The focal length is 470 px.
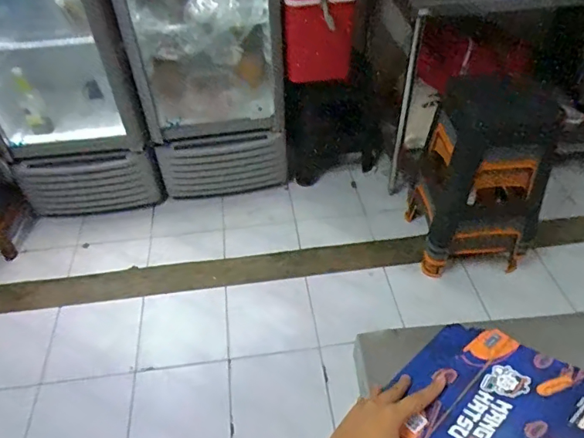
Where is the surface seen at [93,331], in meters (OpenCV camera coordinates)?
(-0.687, 0.388, 1.606)

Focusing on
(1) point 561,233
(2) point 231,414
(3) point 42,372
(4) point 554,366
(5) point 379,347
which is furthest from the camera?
(1) point 561,233

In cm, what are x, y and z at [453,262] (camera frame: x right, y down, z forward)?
(58.3, 15.7, 167.4)

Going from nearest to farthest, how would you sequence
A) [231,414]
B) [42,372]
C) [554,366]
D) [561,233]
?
1. [554,366]
2. [231,414]
3. [42,372]
4. [561,233]

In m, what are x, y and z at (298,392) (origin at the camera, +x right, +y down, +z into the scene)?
(0.019, 0.516, 1.378)

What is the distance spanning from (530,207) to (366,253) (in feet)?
1.91

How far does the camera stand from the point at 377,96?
6.429 feet

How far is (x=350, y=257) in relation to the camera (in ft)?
5.78

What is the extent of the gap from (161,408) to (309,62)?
1.29 m

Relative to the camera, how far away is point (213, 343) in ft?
5.09

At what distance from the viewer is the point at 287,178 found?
2.04 meters

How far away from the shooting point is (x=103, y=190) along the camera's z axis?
1.93 metres

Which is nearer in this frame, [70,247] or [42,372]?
[42,372]

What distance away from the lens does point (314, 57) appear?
173.3cm

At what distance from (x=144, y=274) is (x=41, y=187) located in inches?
21.95

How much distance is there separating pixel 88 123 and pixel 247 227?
83.6 cm

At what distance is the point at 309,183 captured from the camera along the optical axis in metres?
2.06

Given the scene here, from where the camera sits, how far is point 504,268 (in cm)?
166.4

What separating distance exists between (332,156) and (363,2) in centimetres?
63.9

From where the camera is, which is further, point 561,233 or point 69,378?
point 561,233

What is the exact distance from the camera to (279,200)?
189.0 cm

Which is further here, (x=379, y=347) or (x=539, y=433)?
(x=379, y=347)

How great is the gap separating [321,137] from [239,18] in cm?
61.6
